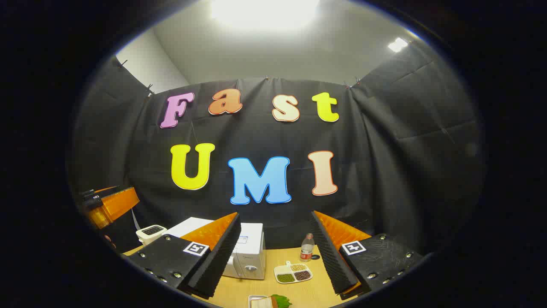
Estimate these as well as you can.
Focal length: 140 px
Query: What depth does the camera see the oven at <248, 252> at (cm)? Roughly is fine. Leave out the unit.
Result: 35
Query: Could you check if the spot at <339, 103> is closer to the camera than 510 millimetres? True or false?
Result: false
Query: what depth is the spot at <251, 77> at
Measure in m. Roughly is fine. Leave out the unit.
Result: 0.85
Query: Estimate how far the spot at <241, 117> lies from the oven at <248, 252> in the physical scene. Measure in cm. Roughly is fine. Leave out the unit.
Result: 78
